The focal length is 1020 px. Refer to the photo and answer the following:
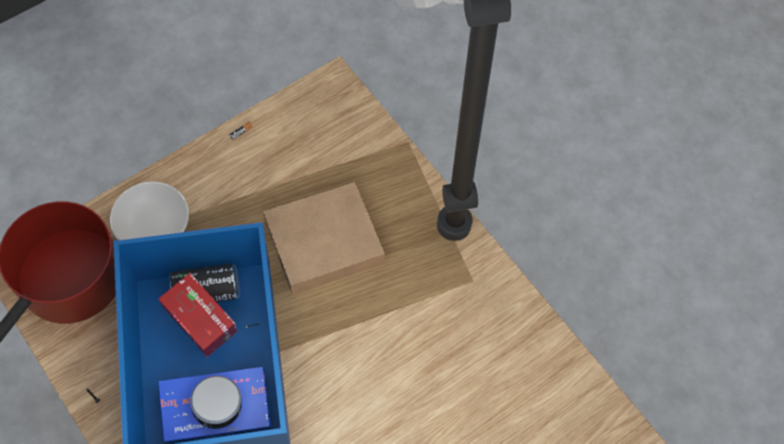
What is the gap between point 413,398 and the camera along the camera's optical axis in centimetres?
185.0

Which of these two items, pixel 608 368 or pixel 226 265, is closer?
pixel 226 265

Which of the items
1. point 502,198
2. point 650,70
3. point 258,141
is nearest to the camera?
point 258,141

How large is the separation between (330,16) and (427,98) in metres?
0.395

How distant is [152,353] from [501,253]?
686mm

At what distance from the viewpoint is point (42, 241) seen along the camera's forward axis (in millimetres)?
1953

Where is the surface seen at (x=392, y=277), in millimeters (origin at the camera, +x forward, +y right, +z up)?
(1950, 1, -105)

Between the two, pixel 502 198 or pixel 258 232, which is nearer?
pixel 258 232

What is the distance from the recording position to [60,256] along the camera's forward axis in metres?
1.941

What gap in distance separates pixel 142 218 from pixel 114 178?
2.612 ft

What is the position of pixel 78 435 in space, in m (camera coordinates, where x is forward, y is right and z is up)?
(2.425, -0.748, -0.508)

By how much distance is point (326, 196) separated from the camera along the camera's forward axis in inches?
77.50

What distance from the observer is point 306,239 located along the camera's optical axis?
6.325 ft

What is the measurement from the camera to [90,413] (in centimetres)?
181.6

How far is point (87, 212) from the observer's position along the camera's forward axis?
1.881m

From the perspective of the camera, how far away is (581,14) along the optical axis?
301.8cm

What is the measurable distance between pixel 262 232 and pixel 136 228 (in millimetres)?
320
